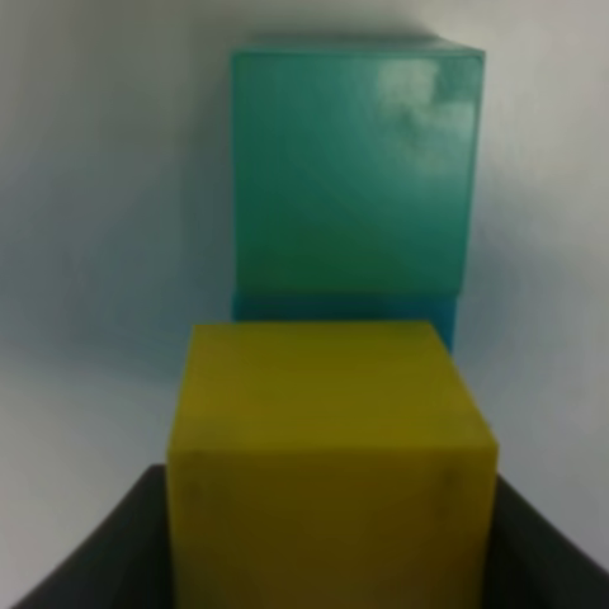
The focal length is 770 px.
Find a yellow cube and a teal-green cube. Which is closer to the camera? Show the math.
Yellow cube: at (327, 463), depth ≈ 10.0 cm
Teal-green cube: at (354, 171), depth ≈ 13.8 cm
Compare the depths: 10.0 < 13.8
Closer: yellow cube
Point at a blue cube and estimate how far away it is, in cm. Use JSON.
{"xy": [341, 308], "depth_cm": 14.8}
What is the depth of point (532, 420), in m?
0.198
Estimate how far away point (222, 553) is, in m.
0.102
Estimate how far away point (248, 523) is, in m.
0.102
